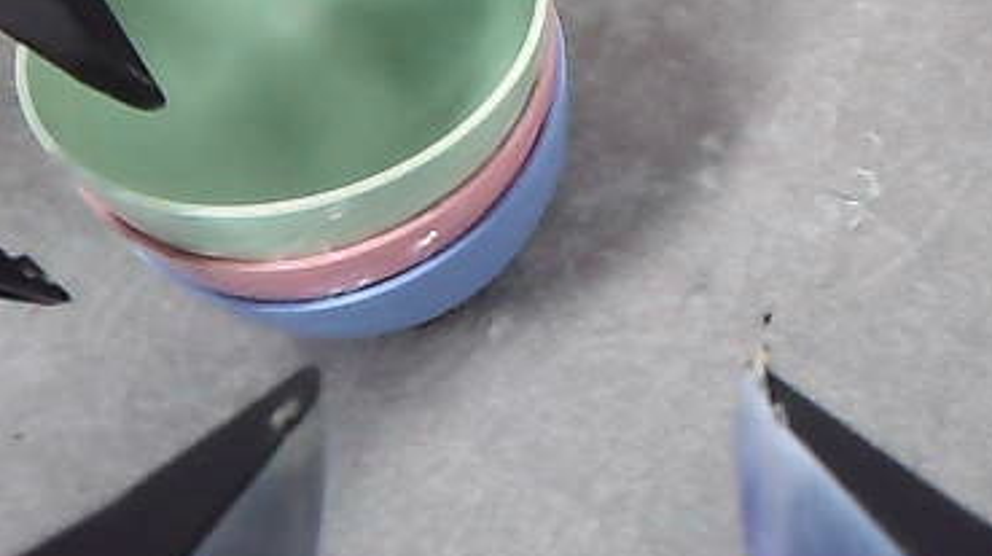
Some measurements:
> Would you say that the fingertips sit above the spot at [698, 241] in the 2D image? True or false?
false
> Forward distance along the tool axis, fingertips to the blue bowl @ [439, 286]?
19.6 cm
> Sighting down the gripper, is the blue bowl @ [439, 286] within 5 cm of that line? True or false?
false
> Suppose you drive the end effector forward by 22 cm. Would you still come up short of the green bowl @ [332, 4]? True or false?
true
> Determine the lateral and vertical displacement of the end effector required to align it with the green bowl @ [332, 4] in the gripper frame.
6.8 cm left and 2.6 cm down
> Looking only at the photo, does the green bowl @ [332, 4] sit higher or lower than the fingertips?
higher
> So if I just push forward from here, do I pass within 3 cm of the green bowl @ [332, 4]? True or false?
false
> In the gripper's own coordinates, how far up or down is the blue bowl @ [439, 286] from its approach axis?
8.6 cm down
